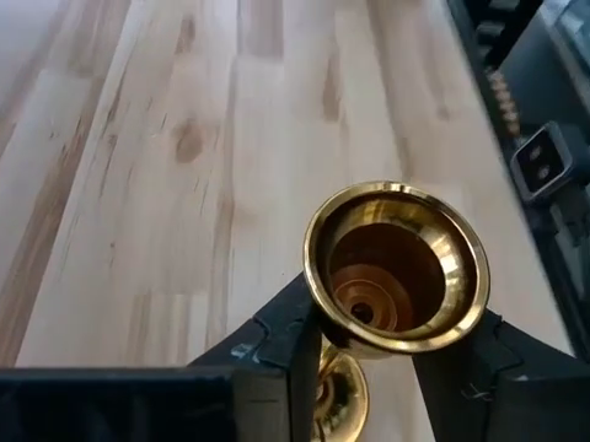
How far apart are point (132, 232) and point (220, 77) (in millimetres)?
151

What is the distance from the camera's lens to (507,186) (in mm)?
312

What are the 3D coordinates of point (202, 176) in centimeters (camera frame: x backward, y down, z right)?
(-27.4, -3.0, -6.2)

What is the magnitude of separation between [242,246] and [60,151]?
134mm

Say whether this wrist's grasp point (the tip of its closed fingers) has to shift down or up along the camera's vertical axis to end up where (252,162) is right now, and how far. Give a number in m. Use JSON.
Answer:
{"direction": "up", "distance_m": 0.062}

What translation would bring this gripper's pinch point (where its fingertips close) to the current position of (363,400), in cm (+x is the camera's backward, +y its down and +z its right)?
(-9.9, 7.5, 1.8)

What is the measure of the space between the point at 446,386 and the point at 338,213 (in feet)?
0.13

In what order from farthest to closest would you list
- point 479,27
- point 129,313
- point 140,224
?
point 479,27, point 140,224, point 129,313

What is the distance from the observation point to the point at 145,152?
277mm

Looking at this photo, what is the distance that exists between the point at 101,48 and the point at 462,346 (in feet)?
1.15

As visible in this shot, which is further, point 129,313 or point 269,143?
point 269,143

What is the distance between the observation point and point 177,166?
0.28m

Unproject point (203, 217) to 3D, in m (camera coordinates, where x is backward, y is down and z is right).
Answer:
(-0.258, -0.002, -0.057)

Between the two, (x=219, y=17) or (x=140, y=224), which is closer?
(x=140, y=224)

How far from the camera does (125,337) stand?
0.704 ft

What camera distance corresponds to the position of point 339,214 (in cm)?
8.6

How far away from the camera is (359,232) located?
97 millimetres

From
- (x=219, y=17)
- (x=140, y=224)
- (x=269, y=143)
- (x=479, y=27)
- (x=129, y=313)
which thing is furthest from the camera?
(x=479, y=27)

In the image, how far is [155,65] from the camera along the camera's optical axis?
1.056ft

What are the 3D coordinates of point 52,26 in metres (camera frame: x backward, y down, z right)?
(-0.327, -0.153, -0.190)

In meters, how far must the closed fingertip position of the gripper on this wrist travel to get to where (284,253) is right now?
0.15

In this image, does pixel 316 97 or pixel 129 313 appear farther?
pixel 316 97

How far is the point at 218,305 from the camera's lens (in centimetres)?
23.0

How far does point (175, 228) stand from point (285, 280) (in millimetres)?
75

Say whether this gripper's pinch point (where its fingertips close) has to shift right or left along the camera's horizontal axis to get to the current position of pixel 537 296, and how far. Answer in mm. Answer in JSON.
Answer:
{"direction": "right", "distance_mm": 150}

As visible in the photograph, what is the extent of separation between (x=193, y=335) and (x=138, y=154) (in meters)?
0.13

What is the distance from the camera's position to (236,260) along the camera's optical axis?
246mm
